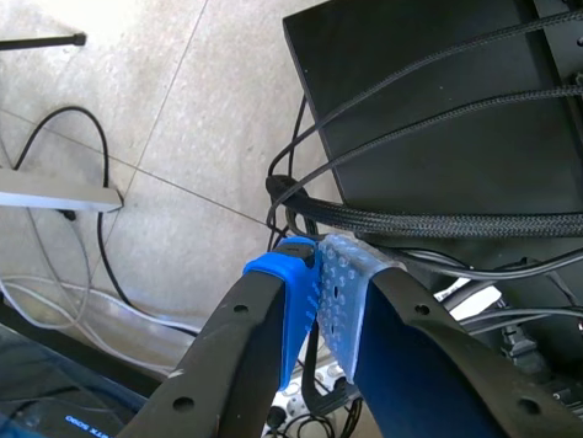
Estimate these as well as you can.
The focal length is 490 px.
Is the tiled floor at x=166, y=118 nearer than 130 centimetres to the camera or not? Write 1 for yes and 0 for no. 1
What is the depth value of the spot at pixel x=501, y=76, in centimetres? Approx. 33.3 centimetres
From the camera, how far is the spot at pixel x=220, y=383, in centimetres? Approx. 6.8 centimetres
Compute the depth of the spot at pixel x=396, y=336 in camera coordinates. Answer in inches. Approx. 3.5 inches
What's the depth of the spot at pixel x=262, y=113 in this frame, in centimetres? Approx. 86.2 centimetres
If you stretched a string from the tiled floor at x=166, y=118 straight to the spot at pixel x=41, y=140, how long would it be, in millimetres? Approx. 246 millimetres
